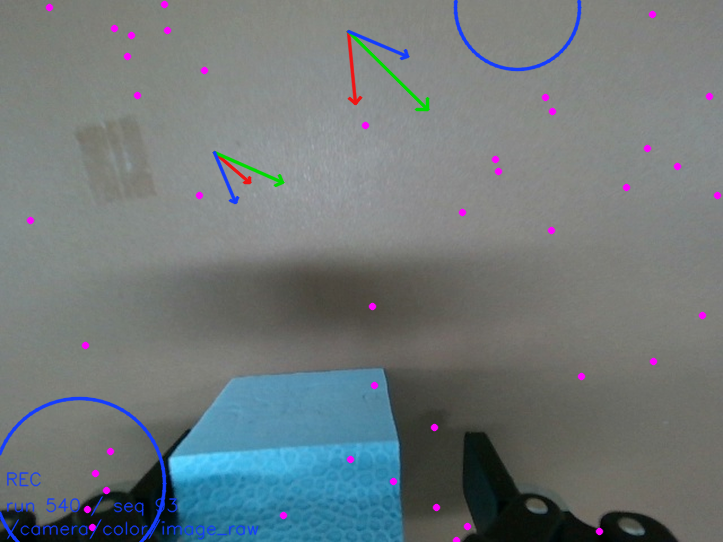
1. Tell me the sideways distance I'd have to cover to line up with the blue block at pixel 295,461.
left: 0.008 meters
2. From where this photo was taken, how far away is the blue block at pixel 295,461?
~0.114 meters
